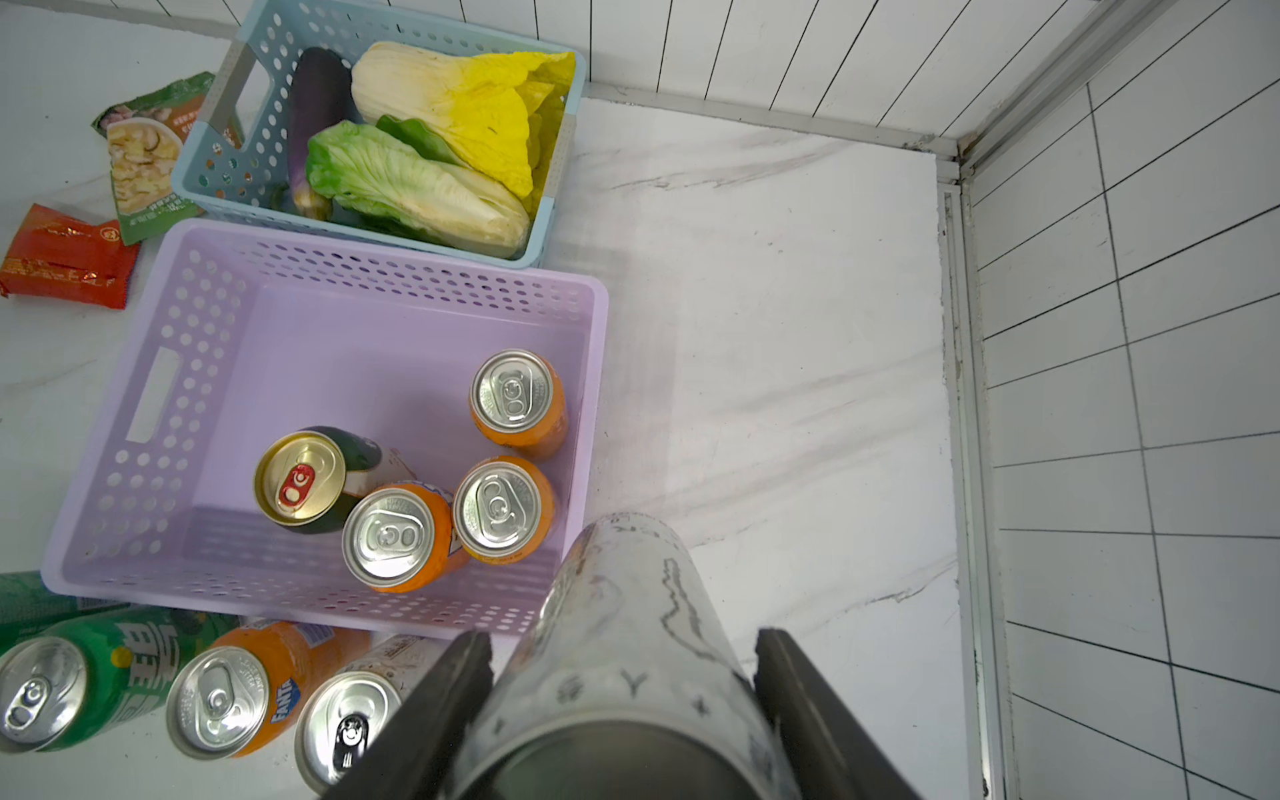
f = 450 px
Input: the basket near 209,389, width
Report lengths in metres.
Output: 0.340 metres
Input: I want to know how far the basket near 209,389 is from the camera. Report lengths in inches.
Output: 14.9 inches
